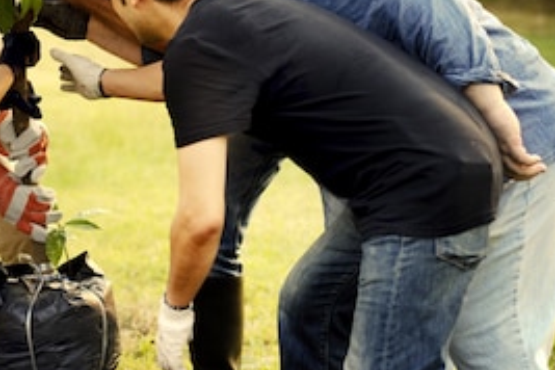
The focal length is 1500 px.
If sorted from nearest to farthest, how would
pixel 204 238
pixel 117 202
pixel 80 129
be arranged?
1. pixel 204 238
2. pixel 117 202
3. pixel 80 129

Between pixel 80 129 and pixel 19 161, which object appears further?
pixel 80 129

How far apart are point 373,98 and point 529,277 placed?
924 millimetres

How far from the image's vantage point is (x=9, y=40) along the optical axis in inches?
174

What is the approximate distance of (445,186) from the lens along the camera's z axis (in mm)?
3457

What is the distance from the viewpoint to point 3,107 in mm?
4572

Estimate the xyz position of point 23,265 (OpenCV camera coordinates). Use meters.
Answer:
(-0.85, 0.27, 4.96)

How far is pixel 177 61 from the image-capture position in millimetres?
3406

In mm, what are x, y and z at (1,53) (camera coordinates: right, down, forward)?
(-834, -399, 4468)

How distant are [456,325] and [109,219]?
448cm

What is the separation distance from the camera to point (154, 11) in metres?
3.61

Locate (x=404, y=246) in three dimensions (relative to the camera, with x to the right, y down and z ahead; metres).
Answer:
(0.29, 0.14, 3.49)

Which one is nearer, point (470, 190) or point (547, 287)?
point (470, 190)

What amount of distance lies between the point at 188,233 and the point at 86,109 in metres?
9.01

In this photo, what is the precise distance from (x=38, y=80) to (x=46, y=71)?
64cm

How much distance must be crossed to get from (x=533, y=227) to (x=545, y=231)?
0.21 ft

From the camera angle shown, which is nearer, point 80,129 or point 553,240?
point 553,240

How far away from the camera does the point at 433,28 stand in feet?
12.0

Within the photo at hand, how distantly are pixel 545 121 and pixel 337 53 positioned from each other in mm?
808

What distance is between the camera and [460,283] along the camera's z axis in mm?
3616

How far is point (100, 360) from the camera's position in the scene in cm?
477

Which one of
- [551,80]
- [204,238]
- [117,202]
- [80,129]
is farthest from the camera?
[80,129]

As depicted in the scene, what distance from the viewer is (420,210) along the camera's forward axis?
3471mm
